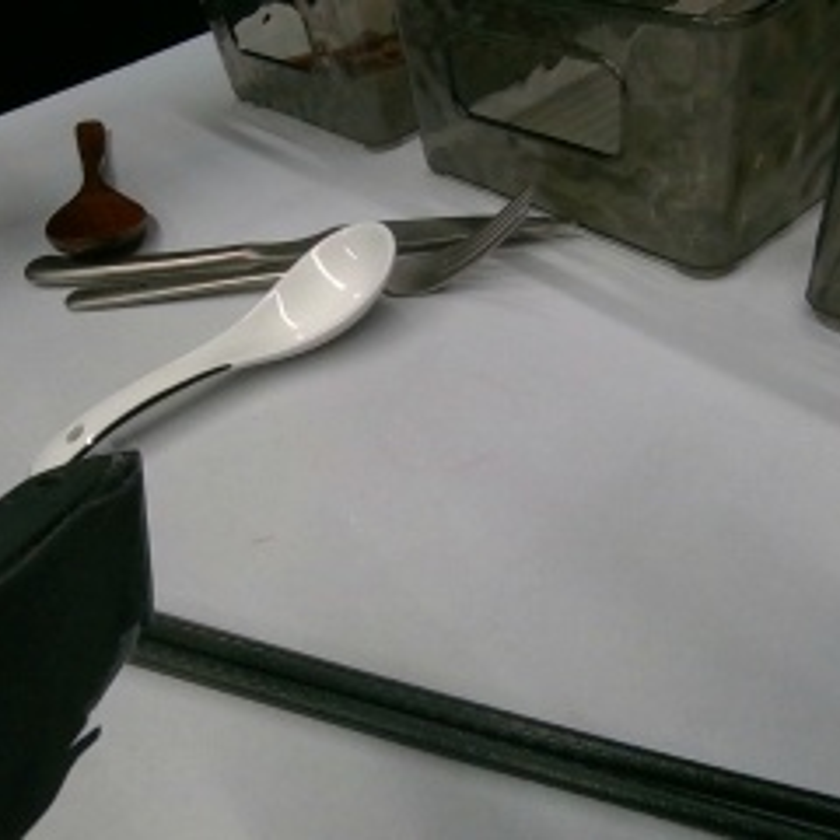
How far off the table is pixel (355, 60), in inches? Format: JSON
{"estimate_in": 1.6}

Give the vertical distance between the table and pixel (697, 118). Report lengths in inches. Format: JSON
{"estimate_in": 2.0}

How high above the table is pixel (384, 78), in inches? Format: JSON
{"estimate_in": 1.2}

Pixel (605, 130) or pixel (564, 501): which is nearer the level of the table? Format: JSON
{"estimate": "pixel (564, 501)"}

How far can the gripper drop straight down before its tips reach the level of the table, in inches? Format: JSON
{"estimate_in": 2.5}

